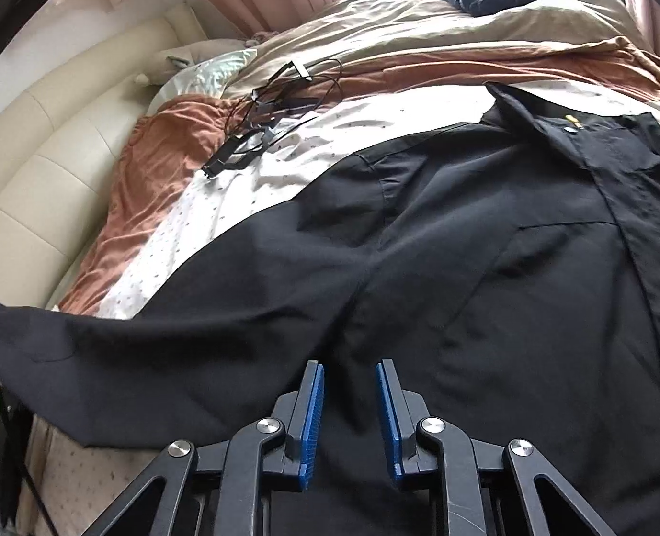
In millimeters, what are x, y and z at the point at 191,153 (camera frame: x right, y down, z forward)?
(-317, -267, 591)

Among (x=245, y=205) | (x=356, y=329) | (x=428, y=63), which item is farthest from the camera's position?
(x=428, y=63)

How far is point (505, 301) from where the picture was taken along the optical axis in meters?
0.136

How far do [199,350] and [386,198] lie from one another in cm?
17.1

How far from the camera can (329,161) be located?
341 millimetres

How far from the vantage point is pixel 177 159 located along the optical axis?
0.594m

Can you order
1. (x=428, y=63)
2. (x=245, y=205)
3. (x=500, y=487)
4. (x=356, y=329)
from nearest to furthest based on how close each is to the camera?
(x=500, y=487) → (x=356, y=329) → (x=245, y=205) → (x=428, y=63)

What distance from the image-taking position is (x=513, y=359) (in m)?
0.116

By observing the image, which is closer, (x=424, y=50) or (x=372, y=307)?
(x=372, y=307)

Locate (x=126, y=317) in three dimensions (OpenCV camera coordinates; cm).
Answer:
(-25.9, 5.6, 30.7)

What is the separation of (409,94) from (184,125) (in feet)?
1.708

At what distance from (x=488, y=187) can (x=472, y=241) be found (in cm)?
5.7

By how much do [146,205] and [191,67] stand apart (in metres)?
0.534

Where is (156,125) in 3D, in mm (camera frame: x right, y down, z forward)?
(-463, -388, 622)

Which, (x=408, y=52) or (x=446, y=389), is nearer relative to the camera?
(x=446, y=389)

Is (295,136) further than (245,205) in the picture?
Yes

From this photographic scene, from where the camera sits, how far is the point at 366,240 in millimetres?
197

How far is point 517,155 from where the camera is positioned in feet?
0.669

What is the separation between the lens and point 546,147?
7.52 inches

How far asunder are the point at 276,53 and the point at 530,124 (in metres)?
0.833

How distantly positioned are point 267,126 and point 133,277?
1.092 ft

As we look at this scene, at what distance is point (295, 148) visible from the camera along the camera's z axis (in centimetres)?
39.6

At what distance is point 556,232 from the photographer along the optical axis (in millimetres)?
148
